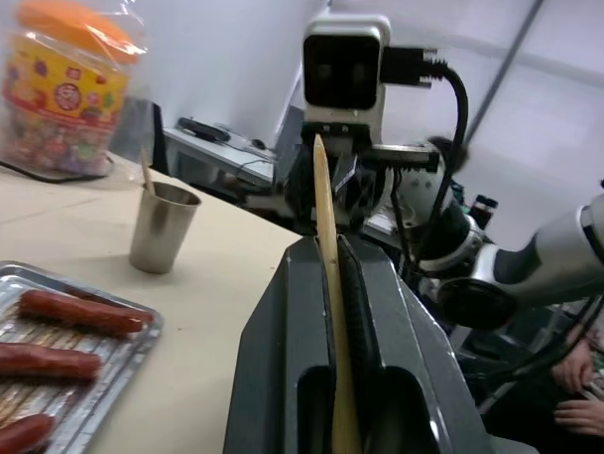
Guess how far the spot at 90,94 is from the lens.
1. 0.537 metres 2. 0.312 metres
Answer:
1. 0.537 metres
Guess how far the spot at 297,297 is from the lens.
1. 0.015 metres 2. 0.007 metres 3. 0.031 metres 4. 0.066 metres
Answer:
4. 0.066 metres
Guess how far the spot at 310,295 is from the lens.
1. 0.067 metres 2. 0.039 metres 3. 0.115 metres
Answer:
1. 0.067 metres
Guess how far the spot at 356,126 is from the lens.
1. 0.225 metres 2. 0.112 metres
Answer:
1. 0.225 metres
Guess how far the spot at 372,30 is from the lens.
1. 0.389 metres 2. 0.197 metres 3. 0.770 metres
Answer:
2. 0.197 metres
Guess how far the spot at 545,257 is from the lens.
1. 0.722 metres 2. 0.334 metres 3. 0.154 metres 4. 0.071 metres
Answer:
2. 0.334 metres
